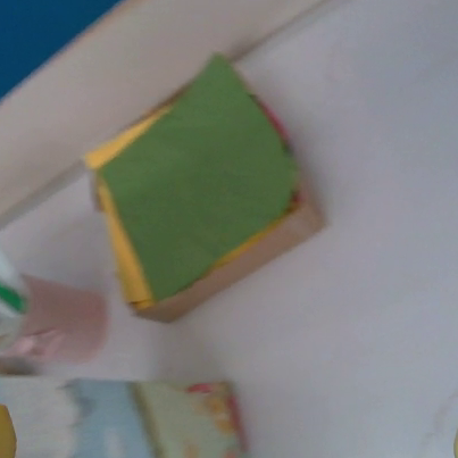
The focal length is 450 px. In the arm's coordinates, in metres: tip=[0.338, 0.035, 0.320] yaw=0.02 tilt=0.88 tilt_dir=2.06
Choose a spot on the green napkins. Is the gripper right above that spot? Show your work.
Green napkins: pixel (202, 185)
Going straight down, the gripper lands at: (419, 410)
Error right in the picture ≈ -0.173 m
Error up in the picture ≈ 0.212 m
Picture right, in the arm's axes = (cos(yaw), sin(yaw)) = (cos(0.02), sin(0.02)) = (1.000, 0.020)
Picture up, in the arm's axes = (-sin(yaw), cos(yaw)) = (-0.020, 1.000)
Move = error right × picture right + error up × picture up = -0.173 × (1.000, 0.020) + 0.212 × (-0.020, 1.000) = (-0.177, 0.209) m
Goal = tip + move = (0.338, 0.035) + (-0.177, 0.209) = (0.161, 0.244) m
Length of the move = √((-0.177)² + 0.209²) = 0.274 m
Lined up (within 0.02 m)? 0.274 ≥ 0.02, so no
